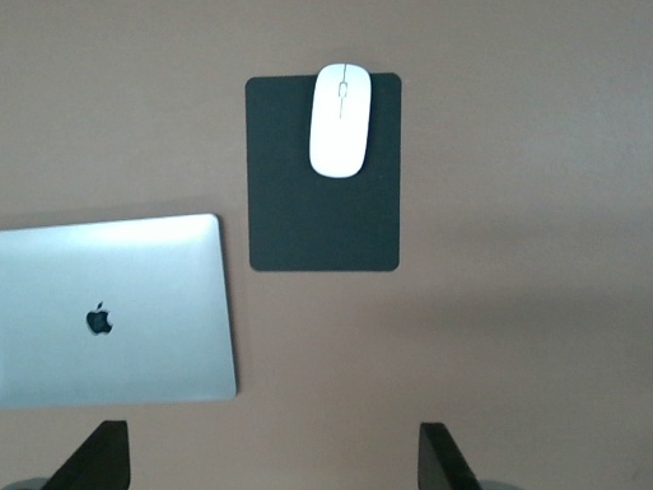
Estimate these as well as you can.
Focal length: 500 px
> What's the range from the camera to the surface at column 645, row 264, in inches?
Roughly 21.1 in.
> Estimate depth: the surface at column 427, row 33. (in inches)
Roughly 20.4 in.
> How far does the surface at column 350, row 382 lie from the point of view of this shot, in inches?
Roughly 22.0 in.
